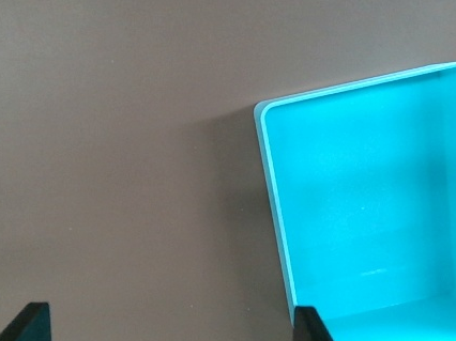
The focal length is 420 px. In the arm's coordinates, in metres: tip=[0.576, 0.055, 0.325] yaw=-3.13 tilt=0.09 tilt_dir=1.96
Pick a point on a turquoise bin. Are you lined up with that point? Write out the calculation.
Turquoise bin: pixel (391, 170)
Spot straight below the gripper: (181, 159)
Gap right in the picture ≈ 0.256 m
Gap up in the picture ≈ -0.021 m
Picture right, in the arm's axes = (cos(yaw), sin(yaw)) = (cos(-3.13), sin(-3.13)) = (-1.000, -0.012)
Picture up, in the arm's axes = (-sin(yaw), cos(yaw)) = (0.012, -1.000)
Move = gap right × picture right + gap up × picture up = 0.256 × (-1.000, -0.012) + (-0.021) × (0.012, -1.000) = (-0.256, 0.018) m
New position = tip + move = (0.576, 0.055) + (-0.256, 0.018) = (0.320, 0.073) m
Distance to move = √((-0.256)² + 0.018²) = 0.257 m
Lined up (within 0.02 m)? 0.257 ≥ 0.02, so no
